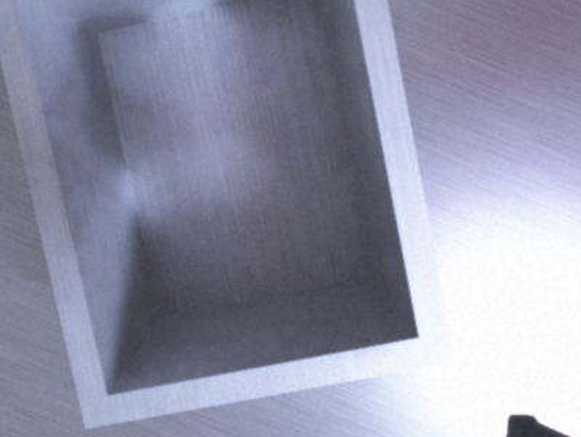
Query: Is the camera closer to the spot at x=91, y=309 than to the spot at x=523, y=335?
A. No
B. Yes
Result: B
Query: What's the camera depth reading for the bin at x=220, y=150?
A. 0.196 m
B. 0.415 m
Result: A
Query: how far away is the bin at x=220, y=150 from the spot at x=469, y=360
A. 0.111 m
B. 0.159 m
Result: A
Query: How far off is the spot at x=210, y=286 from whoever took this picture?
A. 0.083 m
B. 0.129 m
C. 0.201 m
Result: C
